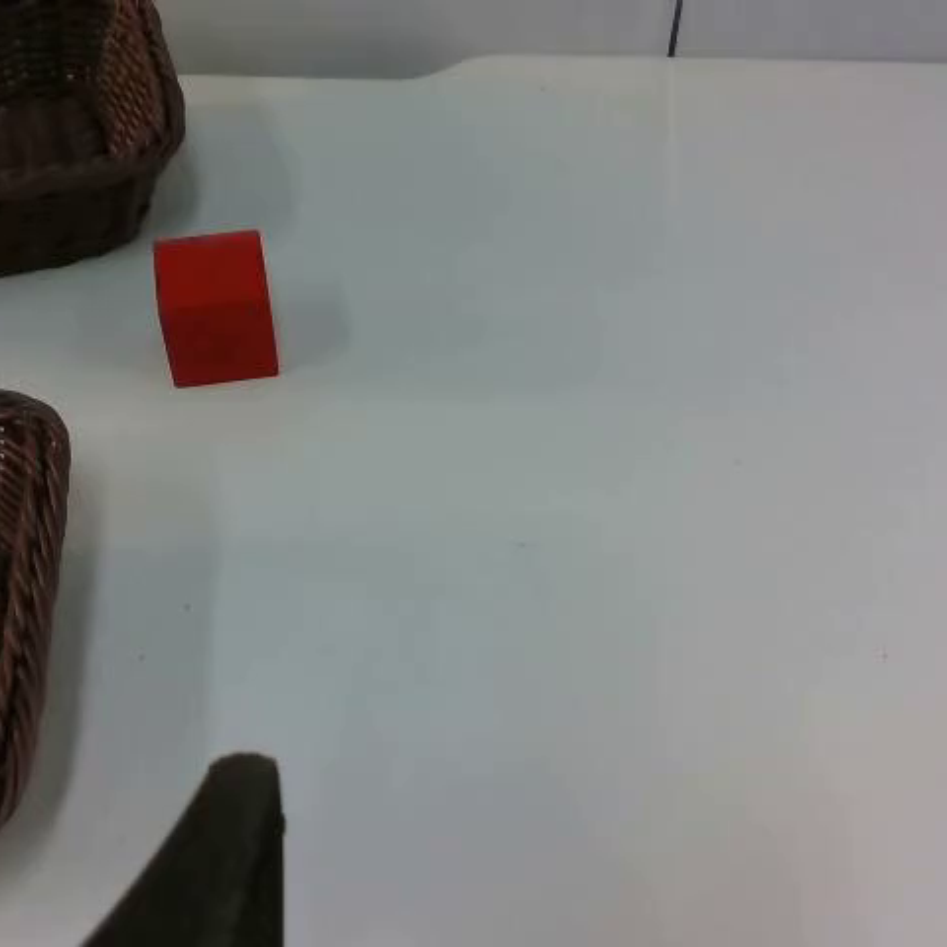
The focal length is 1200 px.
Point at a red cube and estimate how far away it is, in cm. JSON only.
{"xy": [210, 277], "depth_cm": 53.4}
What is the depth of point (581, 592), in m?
0.471
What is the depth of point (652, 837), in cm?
40.5
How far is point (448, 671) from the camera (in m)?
0.451
